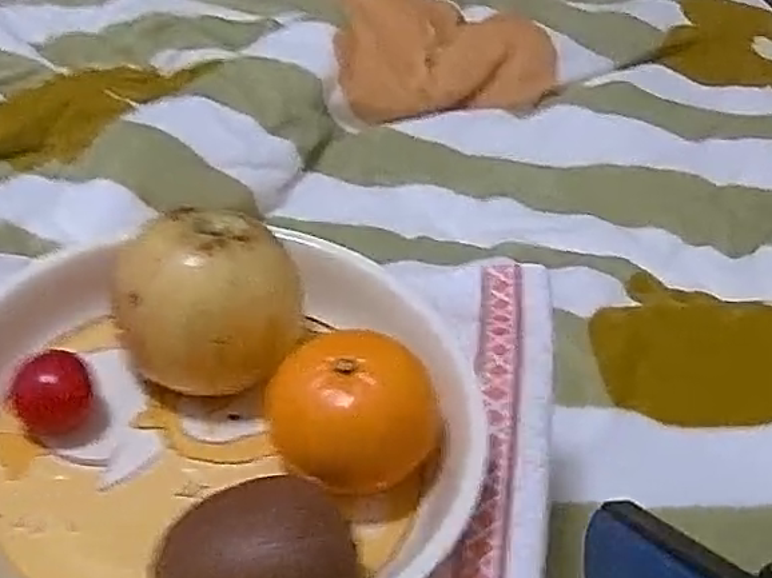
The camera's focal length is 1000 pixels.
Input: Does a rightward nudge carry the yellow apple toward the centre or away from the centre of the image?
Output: Toward the centre.
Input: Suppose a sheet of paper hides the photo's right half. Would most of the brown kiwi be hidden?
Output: No.
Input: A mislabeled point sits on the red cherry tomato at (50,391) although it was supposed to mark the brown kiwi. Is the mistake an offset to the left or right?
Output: Left.
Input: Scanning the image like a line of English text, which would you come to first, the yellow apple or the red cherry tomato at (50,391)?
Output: The red cherry tomato.
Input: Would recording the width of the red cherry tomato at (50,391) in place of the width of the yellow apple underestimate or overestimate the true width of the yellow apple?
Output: Underestimate.
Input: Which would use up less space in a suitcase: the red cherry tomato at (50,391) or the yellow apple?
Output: The red cherry tomato.
